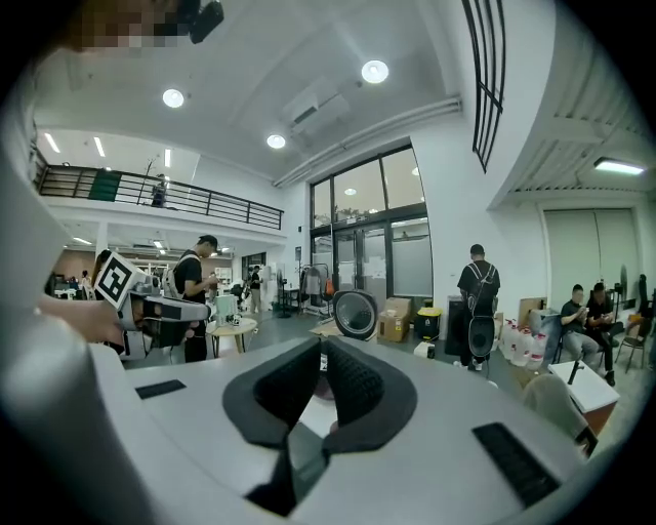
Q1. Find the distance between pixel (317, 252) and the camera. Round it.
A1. 4.9m

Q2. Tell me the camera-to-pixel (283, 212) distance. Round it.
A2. 5.6m

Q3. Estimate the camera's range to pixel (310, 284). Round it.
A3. 4.3m

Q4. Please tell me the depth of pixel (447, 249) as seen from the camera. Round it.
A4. 2.5m

